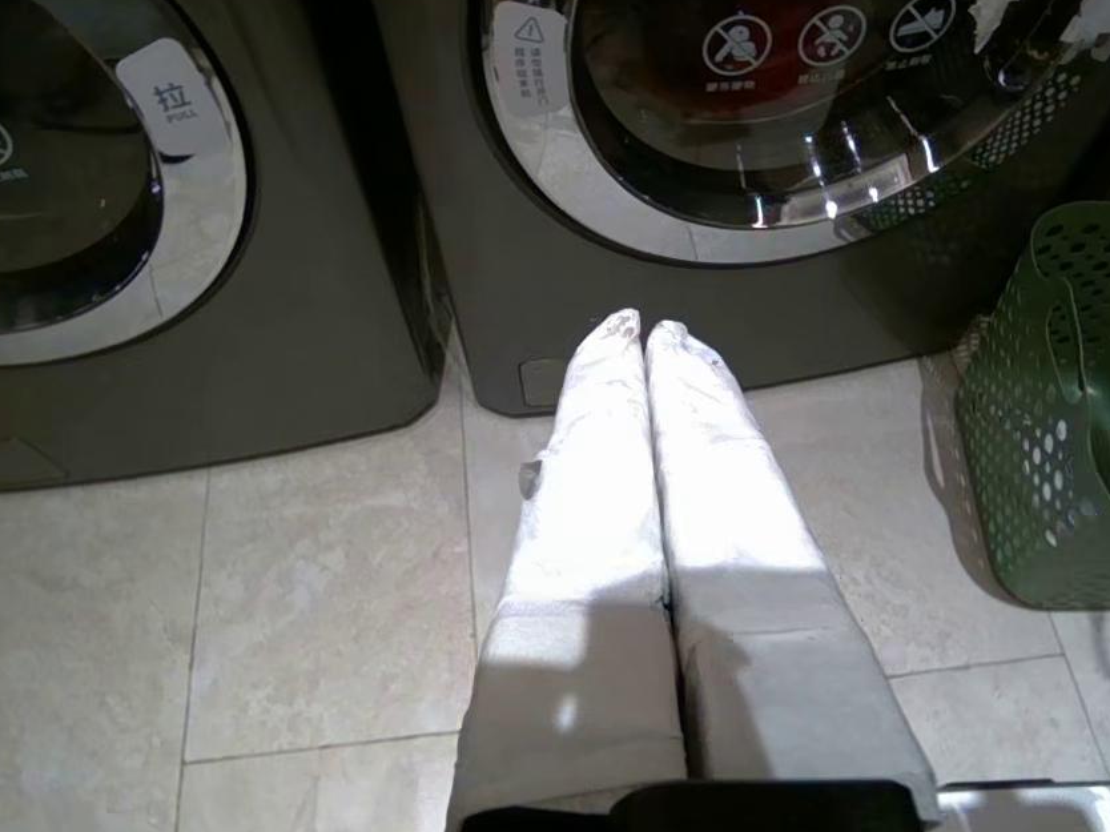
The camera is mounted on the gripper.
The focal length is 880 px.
Relative to the camera, the white taped pull label @ [530, 56] sits at a depth of sixty-five centimetres.
Measured across, the white taped pull label @ [530, 56] comes to five centimetres.
